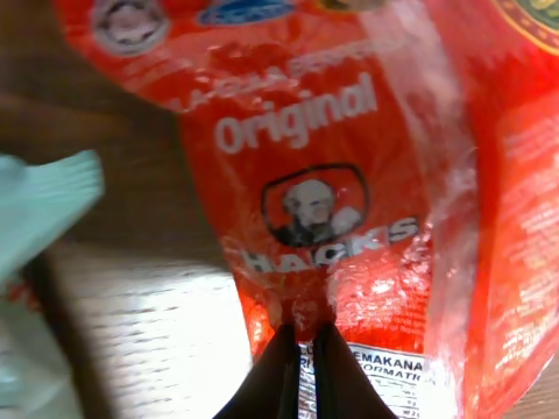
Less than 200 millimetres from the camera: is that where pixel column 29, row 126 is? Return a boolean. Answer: true
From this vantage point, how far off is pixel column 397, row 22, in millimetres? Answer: 73
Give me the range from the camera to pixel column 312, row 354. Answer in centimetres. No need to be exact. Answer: 8
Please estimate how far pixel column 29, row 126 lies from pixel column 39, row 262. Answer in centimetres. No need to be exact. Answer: 3
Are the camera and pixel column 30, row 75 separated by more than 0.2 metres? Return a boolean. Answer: false
